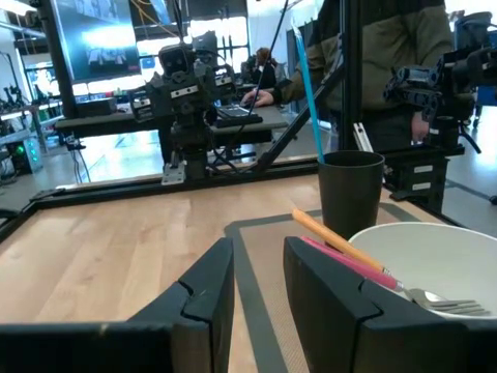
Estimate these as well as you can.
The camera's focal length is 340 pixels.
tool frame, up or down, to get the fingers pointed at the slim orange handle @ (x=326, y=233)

Down.

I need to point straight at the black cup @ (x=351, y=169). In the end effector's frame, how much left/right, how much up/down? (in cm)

13.0 cm to the right, 5.0 cm down.

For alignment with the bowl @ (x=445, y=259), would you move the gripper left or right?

Right.

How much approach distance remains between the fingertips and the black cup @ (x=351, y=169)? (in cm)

About 26.0 cm.

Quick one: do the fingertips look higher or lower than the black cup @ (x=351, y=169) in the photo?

Lower.

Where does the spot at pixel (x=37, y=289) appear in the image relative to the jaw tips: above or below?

Below.

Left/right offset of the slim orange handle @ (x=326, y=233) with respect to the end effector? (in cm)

8.3 cm to the right.

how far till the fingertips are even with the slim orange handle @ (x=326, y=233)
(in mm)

About 178 mm.

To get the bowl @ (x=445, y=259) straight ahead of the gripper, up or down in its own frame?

Down.

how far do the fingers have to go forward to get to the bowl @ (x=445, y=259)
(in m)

About 0.201 m.

